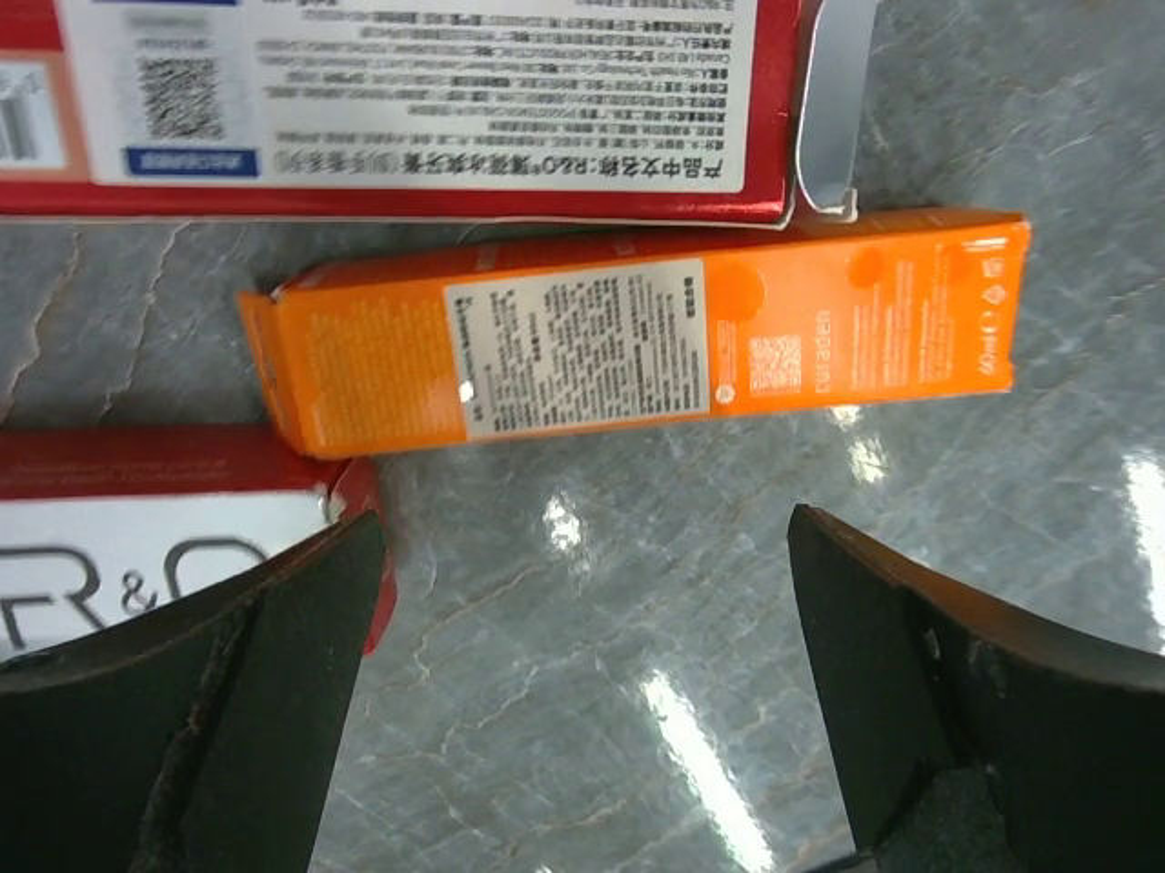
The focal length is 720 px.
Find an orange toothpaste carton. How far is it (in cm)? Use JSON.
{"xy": [568, 335], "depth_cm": 15.1}
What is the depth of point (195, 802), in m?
0.079
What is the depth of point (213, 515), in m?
0.153
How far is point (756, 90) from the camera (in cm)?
13.1
